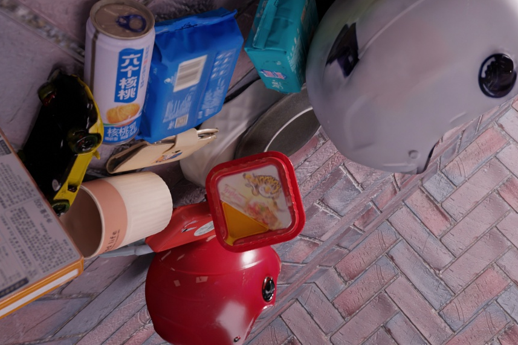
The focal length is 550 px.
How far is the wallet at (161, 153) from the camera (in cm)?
64.8
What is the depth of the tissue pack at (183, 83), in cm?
55.0
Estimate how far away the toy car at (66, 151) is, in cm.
49.1
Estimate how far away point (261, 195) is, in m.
0.685
